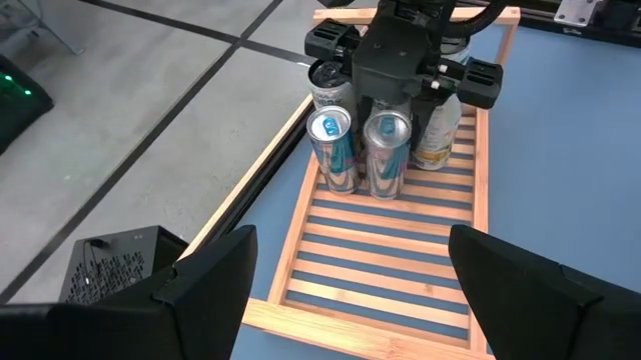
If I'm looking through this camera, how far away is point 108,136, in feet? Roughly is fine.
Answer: Approximately 6 ft.
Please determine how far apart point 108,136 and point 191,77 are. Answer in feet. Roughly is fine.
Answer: Best guess: 2 ft.
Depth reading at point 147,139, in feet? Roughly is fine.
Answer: Its depth is about 6 ft.
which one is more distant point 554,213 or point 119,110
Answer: It would be point 119,110.
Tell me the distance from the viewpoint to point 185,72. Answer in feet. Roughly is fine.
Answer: The camera is 7 ft from point 185,72.
